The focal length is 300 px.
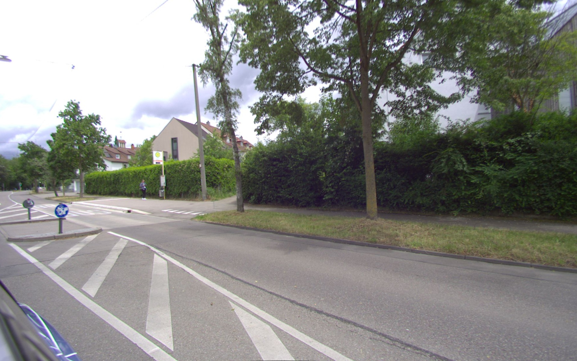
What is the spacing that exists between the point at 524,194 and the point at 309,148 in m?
8.38

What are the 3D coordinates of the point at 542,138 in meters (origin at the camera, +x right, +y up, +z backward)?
(7.70, 1.18, -8.95)

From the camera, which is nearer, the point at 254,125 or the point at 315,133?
the point at 254,125

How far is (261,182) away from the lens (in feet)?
52.1

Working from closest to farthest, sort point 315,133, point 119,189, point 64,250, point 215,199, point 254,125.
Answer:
point 64,250
point 254,125
point 315,133
point 215,199
point 119,189

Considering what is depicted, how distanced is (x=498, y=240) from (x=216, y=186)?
59.3 feet

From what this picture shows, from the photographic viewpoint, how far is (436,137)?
1078cm

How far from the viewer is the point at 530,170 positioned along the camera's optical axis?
8.70 metres

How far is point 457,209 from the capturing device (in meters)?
10.3

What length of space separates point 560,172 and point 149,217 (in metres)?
17.5

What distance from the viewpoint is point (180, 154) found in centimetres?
5082

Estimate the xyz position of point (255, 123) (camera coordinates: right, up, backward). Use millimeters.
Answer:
(-1031, 1946, -10749)

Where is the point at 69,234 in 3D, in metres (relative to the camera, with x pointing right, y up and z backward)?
(-8.25, -2.05, -11.54)

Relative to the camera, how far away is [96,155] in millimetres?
30767

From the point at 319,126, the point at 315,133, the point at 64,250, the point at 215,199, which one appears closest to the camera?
the point at 64,250

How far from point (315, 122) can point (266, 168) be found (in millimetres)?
3681

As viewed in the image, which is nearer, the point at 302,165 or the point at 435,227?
the point at 435,227

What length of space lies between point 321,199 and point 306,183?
180 cm

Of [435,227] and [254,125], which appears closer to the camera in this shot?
[435,227]

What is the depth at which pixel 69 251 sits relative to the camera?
8.20 metres

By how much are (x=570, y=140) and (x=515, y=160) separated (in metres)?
1.34

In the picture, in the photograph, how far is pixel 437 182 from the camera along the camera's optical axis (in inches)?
413

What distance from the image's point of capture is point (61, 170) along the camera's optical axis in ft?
125
